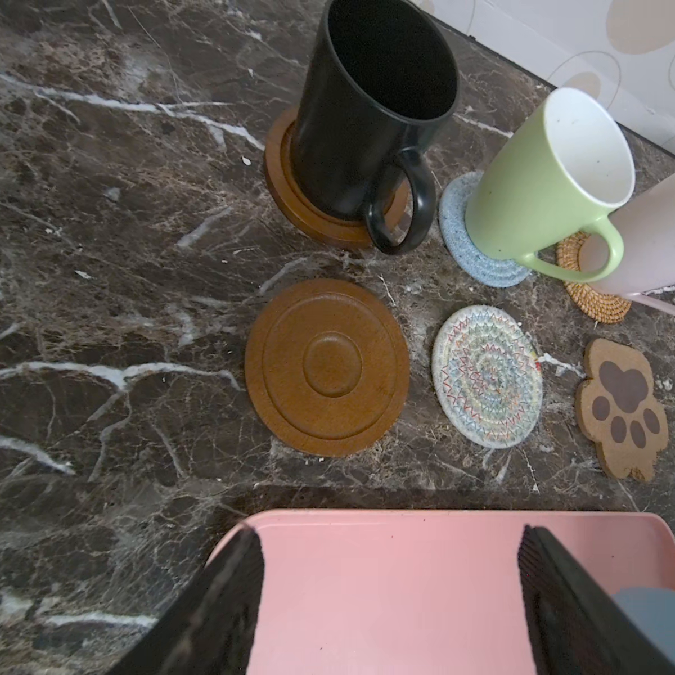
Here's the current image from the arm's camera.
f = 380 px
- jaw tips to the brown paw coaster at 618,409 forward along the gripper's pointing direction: 223 mm
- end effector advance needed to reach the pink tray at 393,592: 80 mm
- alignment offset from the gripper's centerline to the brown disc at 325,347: Left 42 mm, down 30 mm
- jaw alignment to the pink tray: Right 2 mm, down 150 mm
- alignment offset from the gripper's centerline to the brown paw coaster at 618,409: Right 212 mm, down 127 mm
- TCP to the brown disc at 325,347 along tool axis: 157 mm
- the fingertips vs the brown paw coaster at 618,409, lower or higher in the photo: Lower
